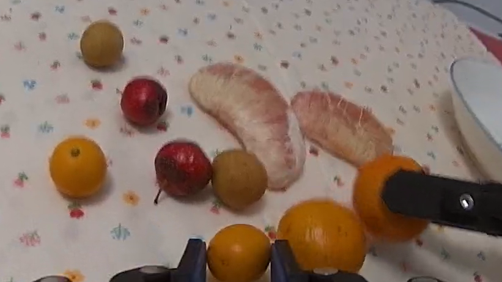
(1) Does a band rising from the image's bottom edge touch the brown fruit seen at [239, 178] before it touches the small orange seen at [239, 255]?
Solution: No.
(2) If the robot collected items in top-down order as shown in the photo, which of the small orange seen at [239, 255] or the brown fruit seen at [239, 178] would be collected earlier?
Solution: The brown fruit.
